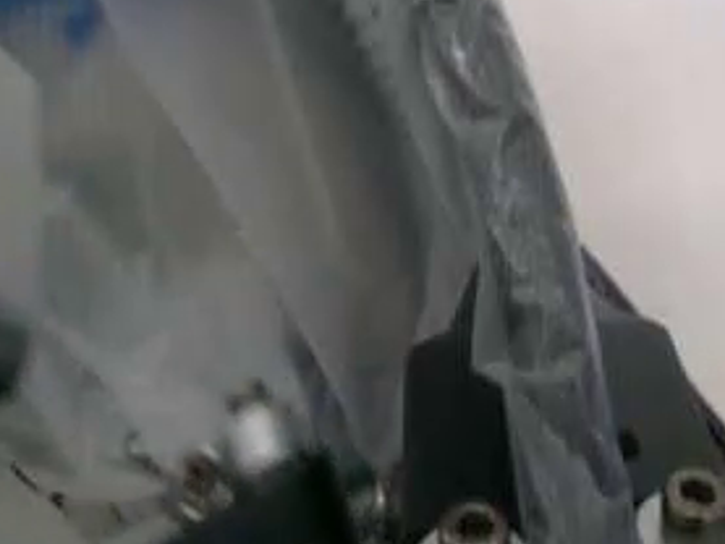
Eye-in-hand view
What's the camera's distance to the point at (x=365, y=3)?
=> about 11.6 cm
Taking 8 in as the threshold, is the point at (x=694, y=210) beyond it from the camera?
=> yes
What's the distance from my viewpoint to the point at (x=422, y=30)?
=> about 10.1 cm
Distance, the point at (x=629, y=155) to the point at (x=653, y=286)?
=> about 6.1 cm
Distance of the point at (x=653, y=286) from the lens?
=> about 45.6 cm
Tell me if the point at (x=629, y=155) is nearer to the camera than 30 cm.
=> no
